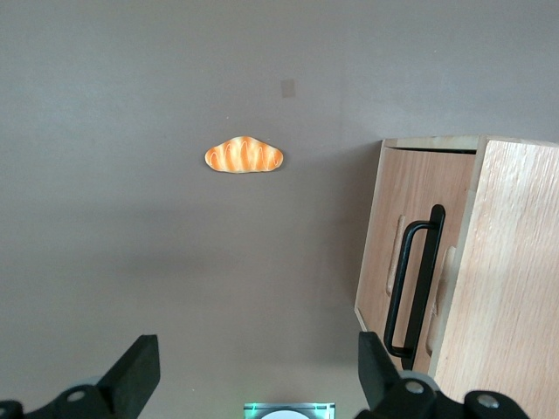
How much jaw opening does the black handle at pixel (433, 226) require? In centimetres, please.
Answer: ~4.0 centimetres
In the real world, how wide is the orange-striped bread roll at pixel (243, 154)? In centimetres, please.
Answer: ~6.1 centimetres
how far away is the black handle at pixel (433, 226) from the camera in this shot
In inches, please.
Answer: ~14.6 inches
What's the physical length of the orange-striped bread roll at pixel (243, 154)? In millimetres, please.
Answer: ~132 millimetres
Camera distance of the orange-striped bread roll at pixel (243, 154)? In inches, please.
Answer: ~22.9 inches
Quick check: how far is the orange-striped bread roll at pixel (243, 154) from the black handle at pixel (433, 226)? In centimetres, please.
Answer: ~33.4 centimetres
